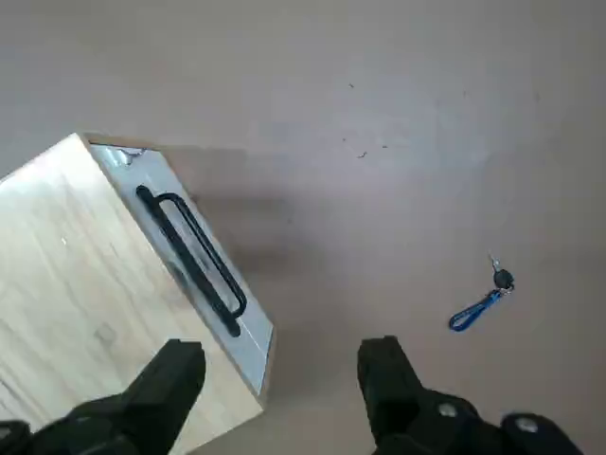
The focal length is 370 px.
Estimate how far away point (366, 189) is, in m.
0.56
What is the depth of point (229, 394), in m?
0.39
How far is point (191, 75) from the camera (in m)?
0.54
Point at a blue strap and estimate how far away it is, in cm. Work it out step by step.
Pixel: (459, 322)
Opposite edges: (450, 328), (501, 295)
Size in pixels = √((501 - 450)² + (328 - 295)²) = 61 px
True size ≈ 9.8 cm
Distance from the camera = focal length × true size / size in pixels = 370 × 9.8 / 61 = 59.4 cm
